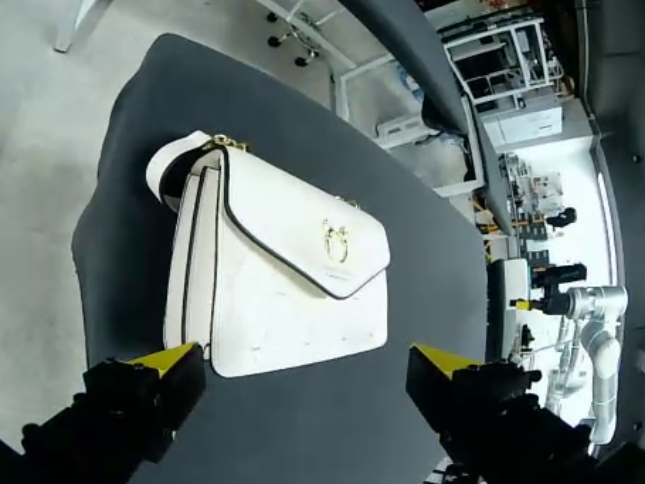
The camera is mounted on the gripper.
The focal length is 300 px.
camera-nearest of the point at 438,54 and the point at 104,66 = the point at 104,66
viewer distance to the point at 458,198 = 3891mm
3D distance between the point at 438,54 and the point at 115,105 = 1378mm
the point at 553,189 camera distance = 4347mm
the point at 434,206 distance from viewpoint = 614mm
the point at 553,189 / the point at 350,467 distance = 6048mm
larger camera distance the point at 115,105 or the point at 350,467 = the point at 350,467
